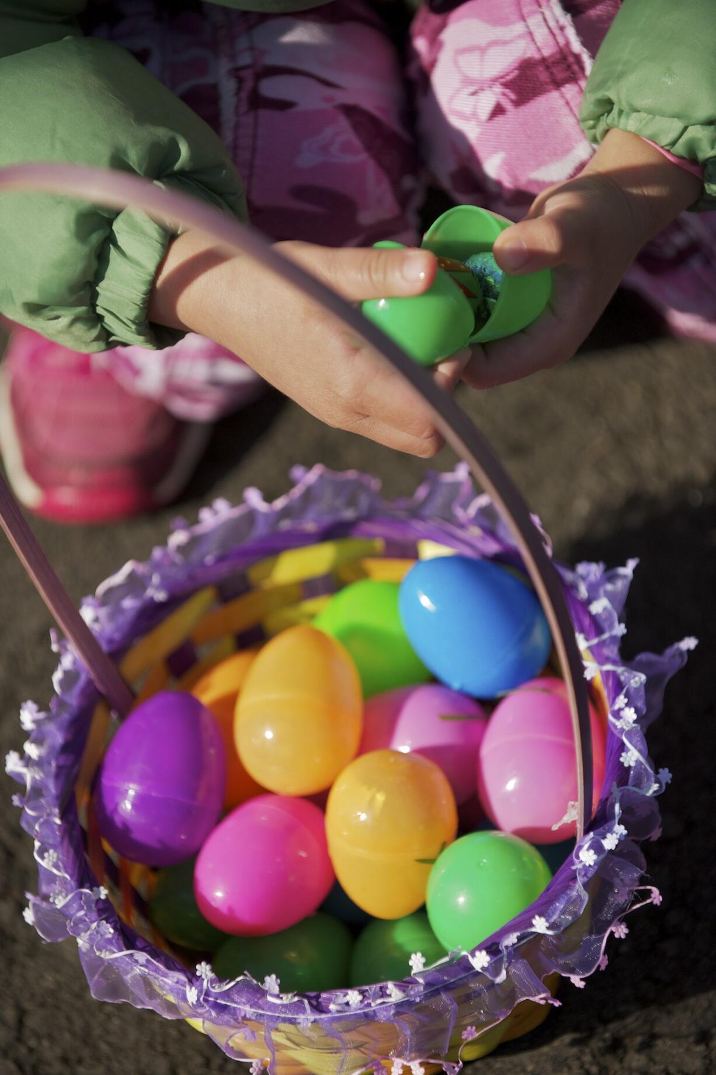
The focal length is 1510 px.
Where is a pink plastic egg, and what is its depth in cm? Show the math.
Location: (533, 762)
Opposite edges: (529, 840), (544, 676)
Size in the image = sqrt((544 - 529)^2 + (840 - 676)^2) = 165 px
True size: about 5.5 cm
Distance from the camera = focal length * true size / size in the image = 1510 * 5.5 / 165 = 50.3 cm
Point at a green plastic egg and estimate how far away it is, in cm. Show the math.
Location: (292, 956)
Opposite edges: (213, 962), (350, 950)
Size in the image = sqrt((350 - 213)^2 + (962 - 950)^2) = 138 px
True size: about 4.6 cm
Distance from the camera = focal length * true size / size in the image = 1510 * 4.6 / 138 = 50.3 cm
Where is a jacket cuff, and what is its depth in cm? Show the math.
Location: (138, 273)
Opposite edges: (108, 348), (174, 177)
Size in the image = sqrt((174 - 108)^2 + (348 - 177)^2) = 183 px
True size: about 5.9 cm
Distance from the camera = focal length * true size / size in the image = 1510 * 5.9 / 183 = 48.7 cm
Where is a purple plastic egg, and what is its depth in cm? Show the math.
Location: (162, 782)
Opposite edges: (144, 864), (181, 694)
Size in the image = sqrt((181 - 144)^2 + (864 - 694)^2) = 174 px
True size: about 5.8 cm
Distance from the camera = focal length * true size / size in the image = 1510 * 5.8 / 174 = 50.3 cm
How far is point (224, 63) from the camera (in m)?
0.559
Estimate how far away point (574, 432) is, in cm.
69.3
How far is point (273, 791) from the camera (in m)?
0.533
